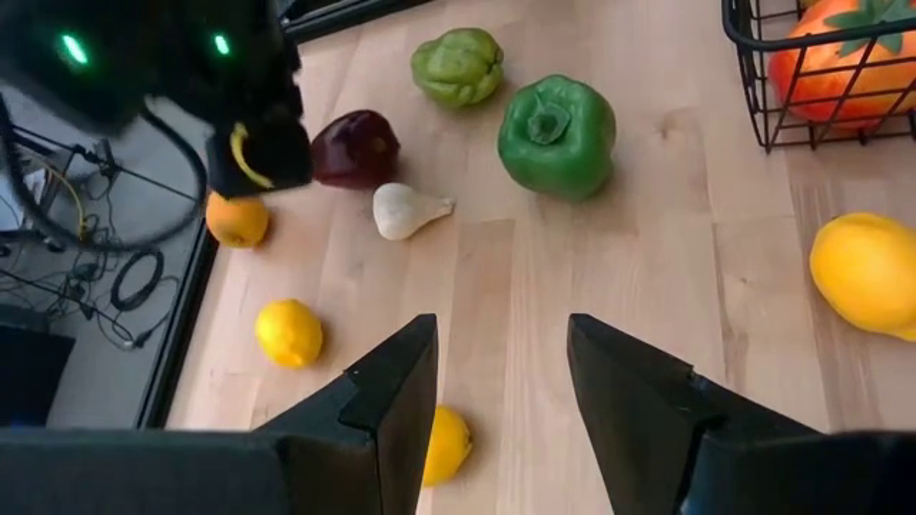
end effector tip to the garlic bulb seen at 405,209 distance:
28.5 cm
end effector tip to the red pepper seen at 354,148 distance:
33.3 cm
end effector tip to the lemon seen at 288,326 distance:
31.1 cm
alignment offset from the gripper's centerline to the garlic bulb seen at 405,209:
left by 5.7 cm, down by 3.4 cm
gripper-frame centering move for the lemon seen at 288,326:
left by 15.3 cm, down by 12.3 cm
